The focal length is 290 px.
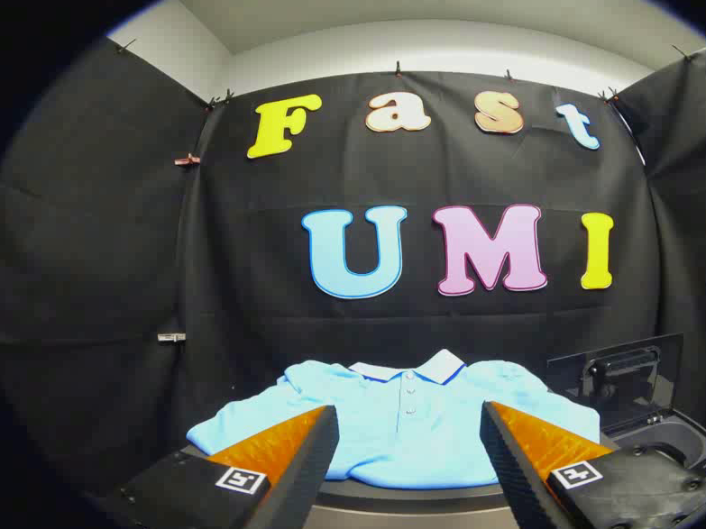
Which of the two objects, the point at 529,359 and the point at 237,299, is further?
the point at 237,299

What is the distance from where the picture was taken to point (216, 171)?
3.293 feet

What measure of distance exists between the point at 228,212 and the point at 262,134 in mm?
360

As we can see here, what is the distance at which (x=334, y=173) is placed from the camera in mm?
922

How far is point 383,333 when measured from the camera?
0.85 metres

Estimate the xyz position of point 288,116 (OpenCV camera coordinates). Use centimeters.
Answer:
(-27.9, -65.1, 96.9)

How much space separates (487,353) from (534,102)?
114.1 cm

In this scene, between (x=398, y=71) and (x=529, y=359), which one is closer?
(x=529, y=359)

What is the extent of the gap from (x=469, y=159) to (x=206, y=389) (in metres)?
1.33

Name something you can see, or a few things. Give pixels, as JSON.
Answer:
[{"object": "light blue polo shirt", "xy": [402, 418]}]

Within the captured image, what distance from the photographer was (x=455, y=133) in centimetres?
87.0

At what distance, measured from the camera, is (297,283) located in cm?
90.6

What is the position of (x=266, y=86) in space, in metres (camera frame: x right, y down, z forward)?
(-0.447, -0.918, 1.024)

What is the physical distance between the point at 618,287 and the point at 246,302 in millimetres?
1323

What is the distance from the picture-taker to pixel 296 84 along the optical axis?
997 millimetres

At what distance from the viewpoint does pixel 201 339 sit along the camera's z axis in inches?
36.00

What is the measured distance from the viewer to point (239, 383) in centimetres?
91.4
